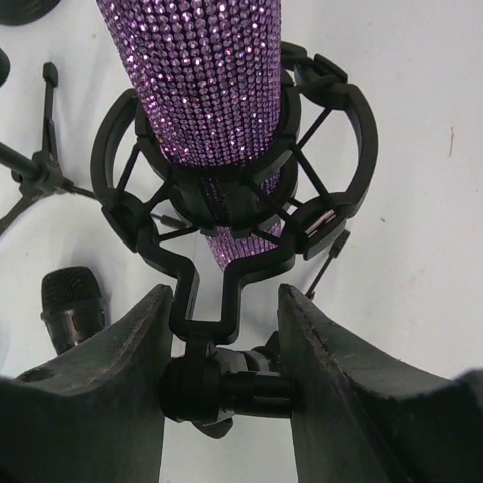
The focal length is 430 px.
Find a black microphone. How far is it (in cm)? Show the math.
Position in the image: (74, 319)
Edge pixels: (43, 319), (100, 293)
Apparent size = sqrt((100 - 43)**2 + (319 - 293)**2) = 63 px
Real size ~ 4.5 cm
Distance = focal length * real size / apparent size = 430 * 4.5 / 63 = 30.7 cm
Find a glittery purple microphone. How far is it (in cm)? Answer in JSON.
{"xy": [198, 45], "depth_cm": 10.0}
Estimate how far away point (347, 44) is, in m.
0.369
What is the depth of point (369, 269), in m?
0.334
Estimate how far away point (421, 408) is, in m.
0.044
